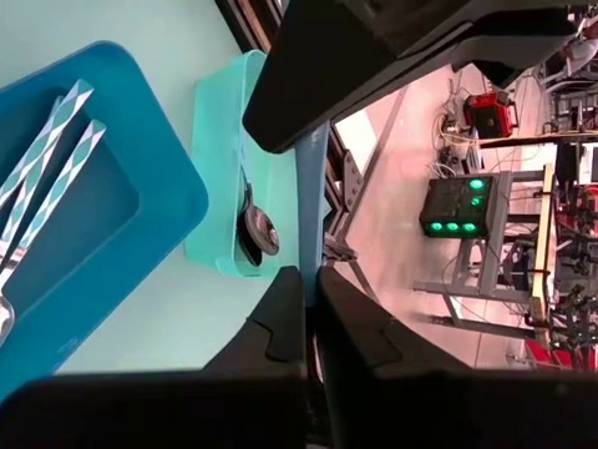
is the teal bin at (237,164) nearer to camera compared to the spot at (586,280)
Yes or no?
Yes.
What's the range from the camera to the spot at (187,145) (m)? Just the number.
0.35
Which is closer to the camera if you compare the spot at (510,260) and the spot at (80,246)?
spot at (80,246)
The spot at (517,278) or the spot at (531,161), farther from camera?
spot at (531,161)
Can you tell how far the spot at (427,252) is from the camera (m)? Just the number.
3.86
